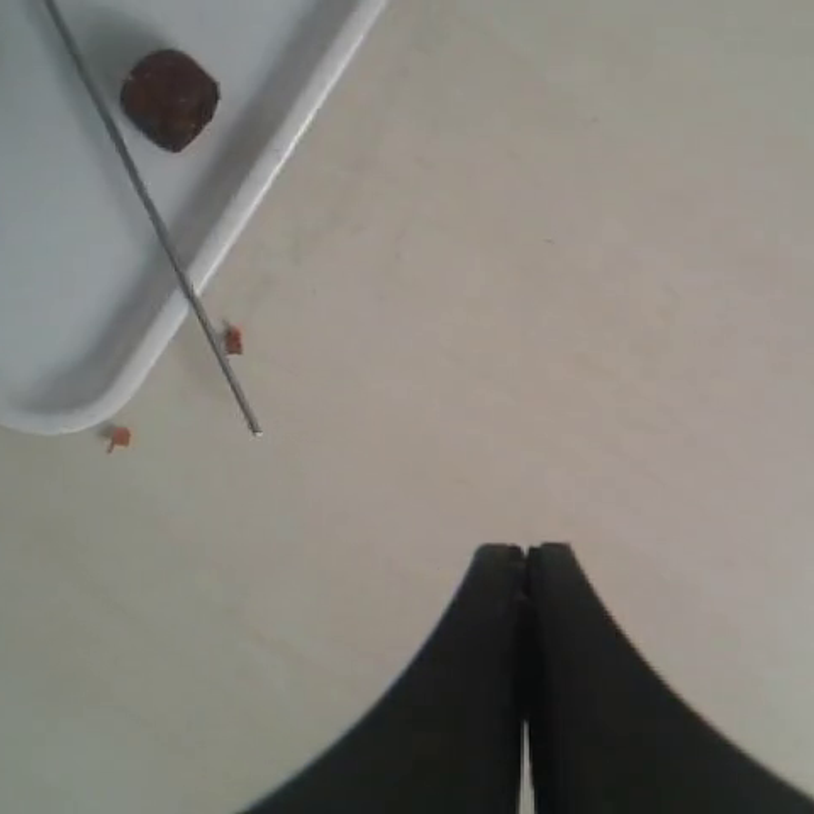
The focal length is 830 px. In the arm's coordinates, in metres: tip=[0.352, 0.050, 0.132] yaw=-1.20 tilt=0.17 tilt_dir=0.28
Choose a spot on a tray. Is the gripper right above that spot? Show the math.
Tray: pixel (82, 304)
Going straight down, the gripper lands at: (507, 390)
Error right in the image ≈ -0.130 m
Error up in the image ≈ 0.024 m
Image right, in the arm's axes = (cos(yaw), sin(yaw)) = (cos(-1.20), sin(-1.20)) = (0.362, -0.932)
Image up, in the arm's axes = (-sin(yaw), cos(yaw)) = (0.932, 0.362)
Move = error right × image right + error up × image up = -0.130 × (0.362, -0.932) + 0.024 × (0.932, 0.362) = (-0.025, 0.130) m
Goal = tip + move = (0.352, 0.050) + (-0.025, 0.130) = (0.327, 0.180) m
Length of the move = √((-0.025)² + 0.130²) = 0.132 m
Lined up (within 0.02 m)? 0.132 ≥ 0.02, so no
